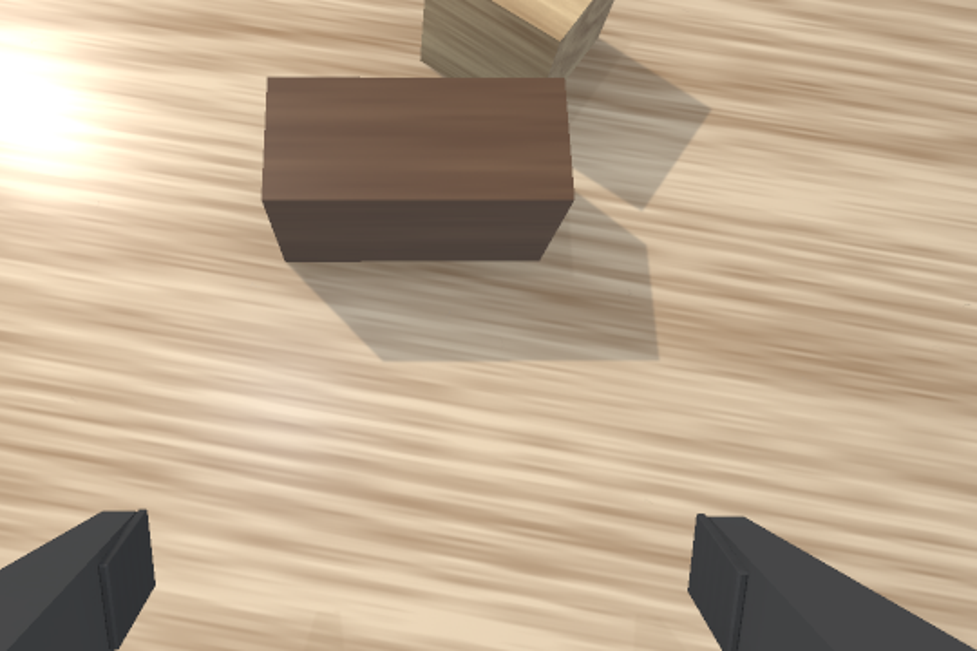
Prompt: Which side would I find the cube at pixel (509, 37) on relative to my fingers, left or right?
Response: right

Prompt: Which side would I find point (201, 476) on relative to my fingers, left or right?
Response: left

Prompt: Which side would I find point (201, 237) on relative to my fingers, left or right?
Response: left

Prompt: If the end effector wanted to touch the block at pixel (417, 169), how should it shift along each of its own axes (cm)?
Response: left 0.1 cm, up 4.8 cm, forward 11.4 cm

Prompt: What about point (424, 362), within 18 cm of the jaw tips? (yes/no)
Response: yes

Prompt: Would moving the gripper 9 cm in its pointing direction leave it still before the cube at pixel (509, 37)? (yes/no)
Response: yes

